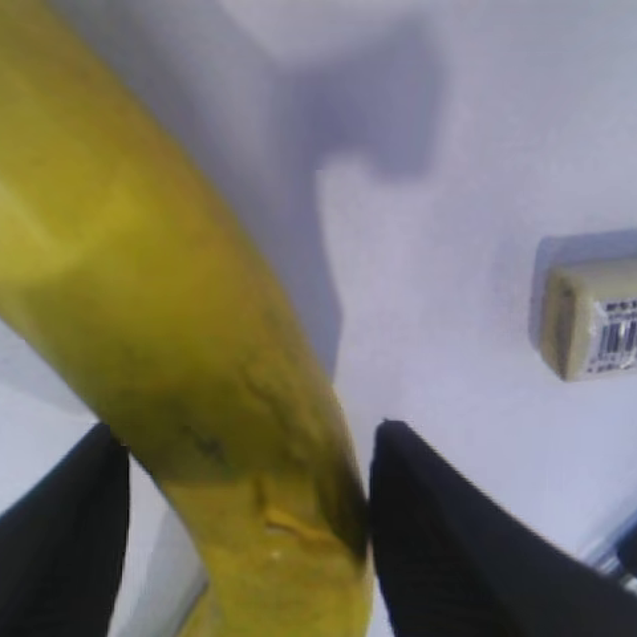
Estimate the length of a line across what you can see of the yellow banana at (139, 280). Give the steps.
Actual size ≈ 3.2 cm
Endpoints: (40, 353), (231, 214)
Size in the image = √((231 - 40)² + (353 - 214)²) = 236 px
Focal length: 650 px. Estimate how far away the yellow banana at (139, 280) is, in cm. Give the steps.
Distance from the camera = focal length × actual size / size in the image = 650 × 3.2 / 236 = 8.8 cm
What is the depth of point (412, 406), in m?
0.143
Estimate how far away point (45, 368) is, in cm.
13.0
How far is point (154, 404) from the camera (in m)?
0.088
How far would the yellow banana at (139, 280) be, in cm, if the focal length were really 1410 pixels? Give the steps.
Distance from the camera = focal length × actual size / size in the image = 1410 × 3.2 / 236 = 19.1 cm
